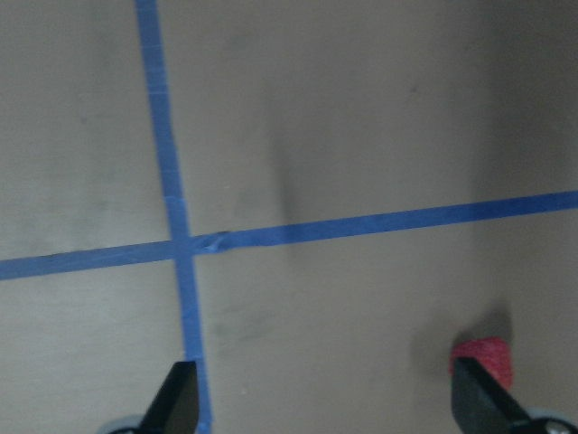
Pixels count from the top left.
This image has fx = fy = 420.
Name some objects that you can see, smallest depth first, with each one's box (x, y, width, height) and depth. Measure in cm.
1. blue tape: [135, 0, 76, 432], 19.4 cm
2. blue tape: [0, 241, 173, 39], 21.5 cm
3. blue tape: [189, 191, 389, 64], 21.7 cm

